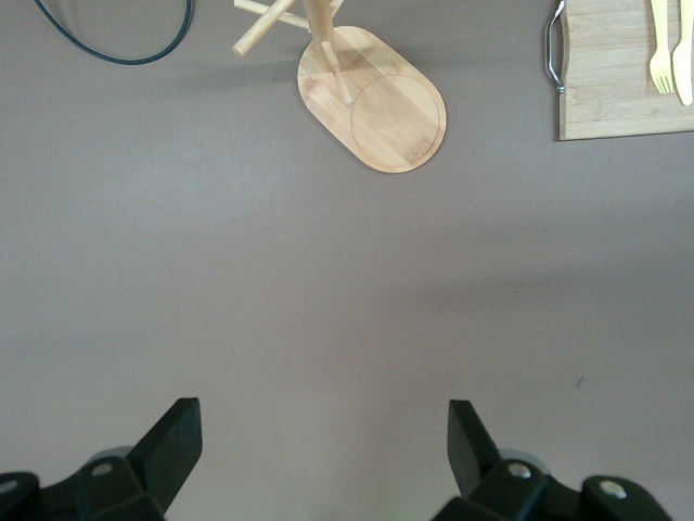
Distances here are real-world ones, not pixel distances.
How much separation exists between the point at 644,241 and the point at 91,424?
87.9 cm

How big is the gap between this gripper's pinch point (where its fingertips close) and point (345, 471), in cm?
56.4

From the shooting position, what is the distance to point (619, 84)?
0.55 meters

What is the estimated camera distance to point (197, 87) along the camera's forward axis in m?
0.57

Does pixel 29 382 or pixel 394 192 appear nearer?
pixel 394 192

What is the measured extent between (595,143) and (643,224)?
0.14 meters

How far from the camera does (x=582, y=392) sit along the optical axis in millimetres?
639

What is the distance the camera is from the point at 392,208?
59.7 cm

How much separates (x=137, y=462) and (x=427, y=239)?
0.53 m

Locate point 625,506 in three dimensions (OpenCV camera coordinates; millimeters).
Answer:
(59, 52, 90)

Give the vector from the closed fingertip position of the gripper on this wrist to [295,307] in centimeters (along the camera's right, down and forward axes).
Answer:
(-7.1, 0.0, 45.6)

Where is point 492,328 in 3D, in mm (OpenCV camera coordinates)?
(211, 94, 623)

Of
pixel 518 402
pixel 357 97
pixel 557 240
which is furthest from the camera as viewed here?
pixel 518 402

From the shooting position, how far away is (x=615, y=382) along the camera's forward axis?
0.64 meters

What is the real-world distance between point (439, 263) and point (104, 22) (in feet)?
1.85

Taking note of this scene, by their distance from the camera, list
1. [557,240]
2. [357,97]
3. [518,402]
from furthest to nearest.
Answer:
[518,402]
[557,240]
[357,97]

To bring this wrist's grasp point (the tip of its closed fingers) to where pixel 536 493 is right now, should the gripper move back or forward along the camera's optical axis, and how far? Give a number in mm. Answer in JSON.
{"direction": "back", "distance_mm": 68}

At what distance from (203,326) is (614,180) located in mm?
629

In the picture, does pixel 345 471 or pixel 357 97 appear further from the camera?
pixel 345 471

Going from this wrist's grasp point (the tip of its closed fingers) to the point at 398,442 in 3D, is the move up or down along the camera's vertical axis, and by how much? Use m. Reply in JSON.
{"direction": "down", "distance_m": 0.214}

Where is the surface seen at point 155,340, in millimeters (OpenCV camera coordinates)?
(-293, 113, 629)

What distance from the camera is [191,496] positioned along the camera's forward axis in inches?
26.44

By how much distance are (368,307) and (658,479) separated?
540 millimetres

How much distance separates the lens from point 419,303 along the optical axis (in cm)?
61.8

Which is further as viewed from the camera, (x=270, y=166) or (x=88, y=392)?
(x=88, y=392)

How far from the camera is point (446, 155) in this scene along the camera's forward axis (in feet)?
1.92

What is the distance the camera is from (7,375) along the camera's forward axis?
63.8 centimetres
